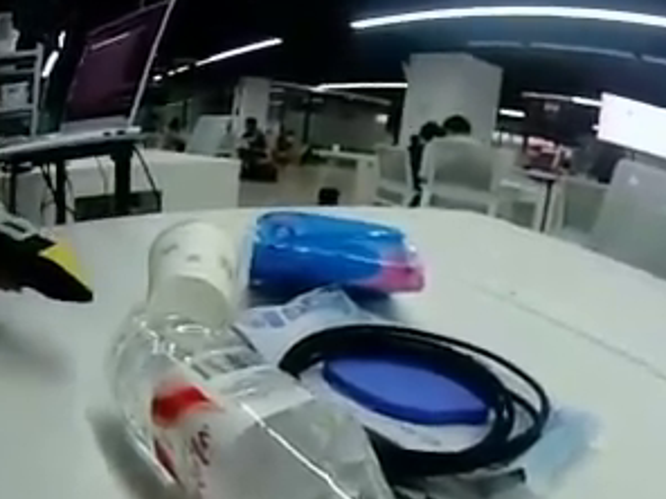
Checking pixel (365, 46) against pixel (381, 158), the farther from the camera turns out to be pixel (365, 46).
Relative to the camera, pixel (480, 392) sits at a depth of twenty-four centimetres.
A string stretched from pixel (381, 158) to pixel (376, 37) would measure two hundred sixteen centimetres.
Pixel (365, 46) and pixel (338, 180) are one hundred seventy-seven centimetres apart.
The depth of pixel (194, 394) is fifteen centimetres.
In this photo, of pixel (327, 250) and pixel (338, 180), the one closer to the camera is pixel (327, 250).
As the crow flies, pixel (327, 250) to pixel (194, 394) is twenty-two centimetres.
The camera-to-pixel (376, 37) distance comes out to five hundred twenty centimetres.
